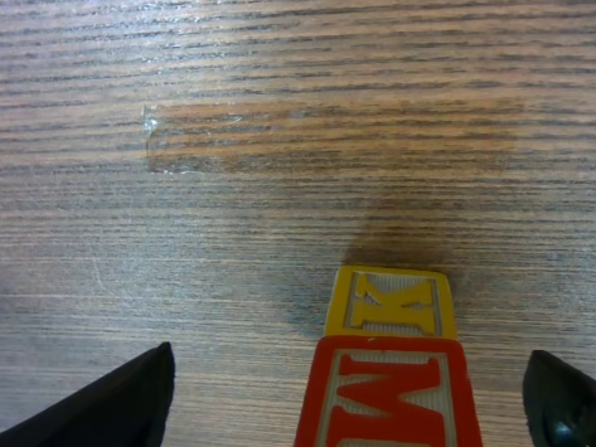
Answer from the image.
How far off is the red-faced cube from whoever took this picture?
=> Looking through the camera, the red-faced cube is about 2.9 inches away.
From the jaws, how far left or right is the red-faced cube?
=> The lateral offset of the red-faced cube from the gripper fingertips is 0.3 inches right.
